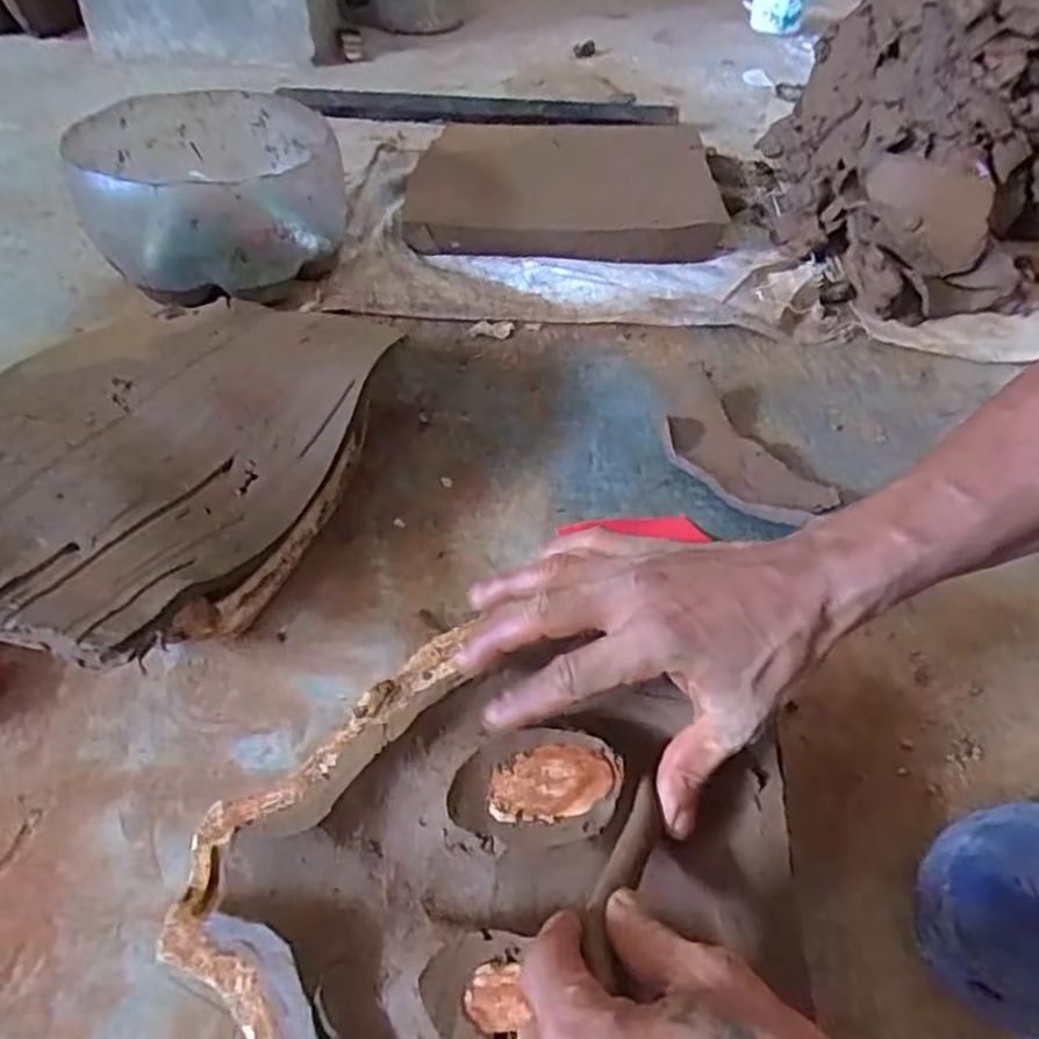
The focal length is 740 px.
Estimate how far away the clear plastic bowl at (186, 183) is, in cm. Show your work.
Edge pixels: (70, 194), (345, 194)
Actual size ≈ 26.6 cm
Size in pixels = 345 − 70 = 275 px
Depth = focal length × actual size ÷ size in pixels = 740 × 26.6 ÷ 275 = 71.6 cm
